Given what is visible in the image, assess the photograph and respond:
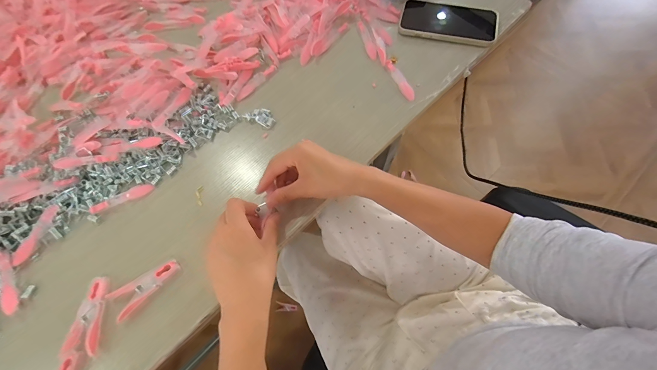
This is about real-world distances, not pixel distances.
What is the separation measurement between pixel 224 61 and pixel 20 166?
1.009 feet

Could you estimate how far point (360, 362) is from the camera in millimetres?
454

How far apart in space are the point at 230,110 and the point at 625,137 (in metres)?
1.66

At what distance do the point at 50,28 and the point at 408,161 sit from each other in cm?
109.7

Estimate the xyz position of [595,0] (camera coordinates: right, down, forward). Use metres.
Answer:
(1.481, -1.024, 1.538)

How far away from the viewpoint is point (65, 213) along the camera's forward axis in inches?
13.93

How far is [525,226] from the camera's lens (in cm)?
29.4

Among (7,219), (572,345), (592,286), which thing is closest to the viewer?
(572,345)

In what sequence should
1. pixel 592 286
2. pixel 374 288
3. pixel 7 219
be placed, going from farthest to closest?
pixel 374 288
pixel 7 219
pixel 592 286

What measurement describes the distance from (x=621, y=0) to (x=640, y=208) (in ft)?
3.96

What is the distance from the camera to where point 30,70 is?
0.44 meters

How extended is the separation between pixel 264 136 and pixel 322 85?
0.12 meters

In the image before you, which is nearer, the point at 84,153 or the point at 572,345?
the point at 572,345

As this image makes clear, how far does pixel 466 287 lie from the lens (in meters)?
0.42

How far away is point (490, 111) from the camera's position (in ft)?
4.15

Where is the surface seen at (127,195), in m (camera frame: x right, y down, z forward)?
(-0.265, 0.014, 0.365)

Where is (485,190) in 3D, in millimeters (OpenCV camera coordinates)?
(635, 23, 1124)

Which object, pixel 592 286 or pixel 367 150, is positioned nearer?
pixel 592 286

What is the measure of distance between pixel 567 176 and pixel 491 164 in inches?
13.79

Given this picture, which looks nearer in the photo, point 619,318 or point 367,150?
point 619,318

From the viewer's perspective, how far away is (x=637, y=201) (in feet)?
4.04

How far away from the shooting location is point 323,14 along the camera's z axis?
1.413 ft

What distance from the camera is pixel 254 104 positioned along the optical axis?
408 mm
